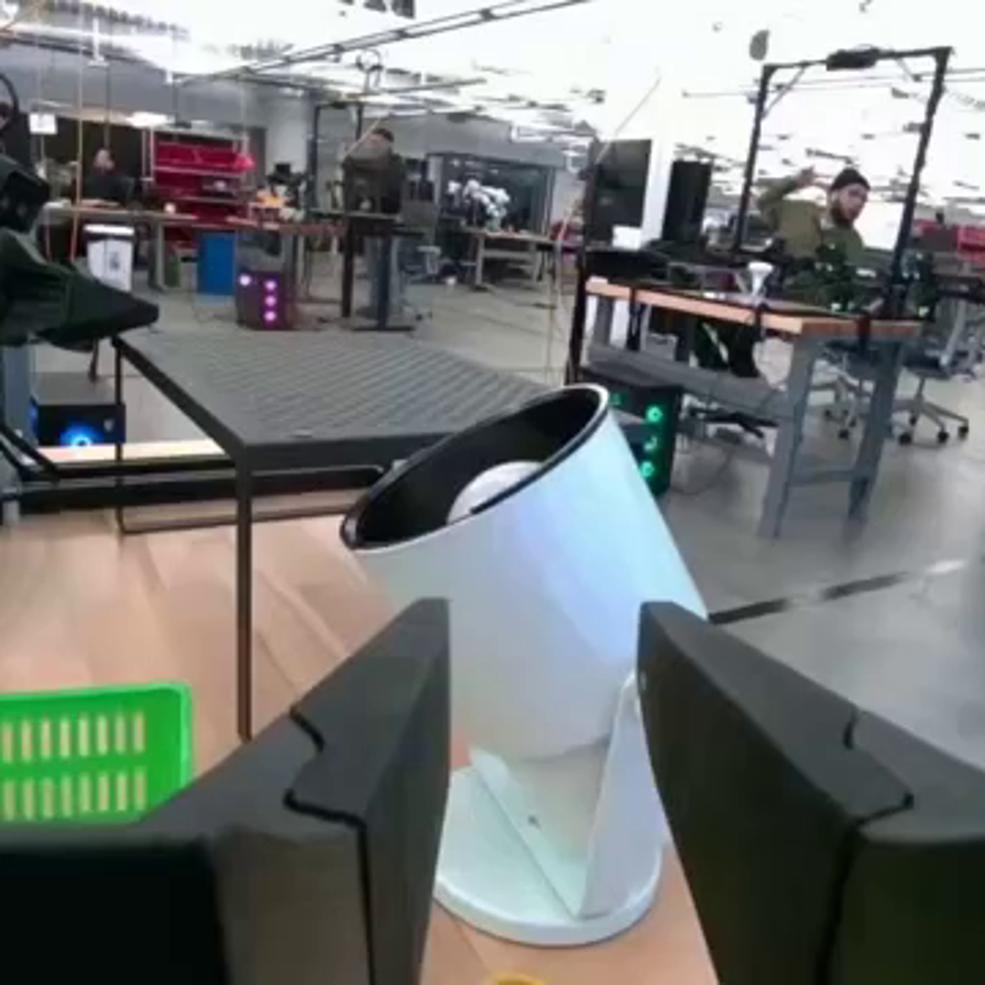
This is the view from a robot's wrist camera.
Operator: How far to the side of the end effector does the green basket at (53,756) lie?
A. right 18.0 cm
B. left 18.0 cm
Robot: B
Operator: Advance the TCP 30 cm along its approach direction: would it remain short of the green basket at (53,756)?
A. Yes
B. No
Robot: B
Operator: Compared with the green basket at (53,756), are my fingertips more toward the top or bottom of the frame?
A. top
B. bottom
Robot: A
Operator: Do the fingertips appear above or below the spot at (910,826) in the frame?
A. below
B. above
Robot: B
